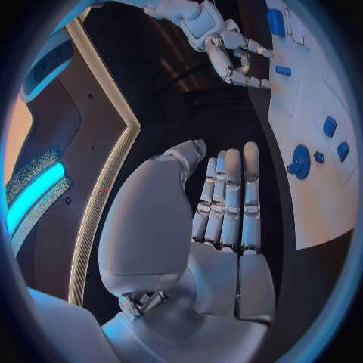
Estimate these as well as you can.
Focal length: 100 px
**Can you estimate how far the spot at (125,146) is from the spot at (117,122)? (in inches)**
About 12.5 inches

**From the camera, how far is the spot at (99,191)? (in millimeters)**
About 1095 millimeters

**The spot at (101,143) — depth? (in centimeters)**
About 104.1 centimeters

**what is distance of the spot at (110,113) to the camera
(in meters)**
About 1.047 meters

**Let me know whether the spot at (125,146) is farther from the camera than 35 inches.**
Yes

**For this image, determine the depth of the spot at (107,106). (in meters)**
About 0.996 meters

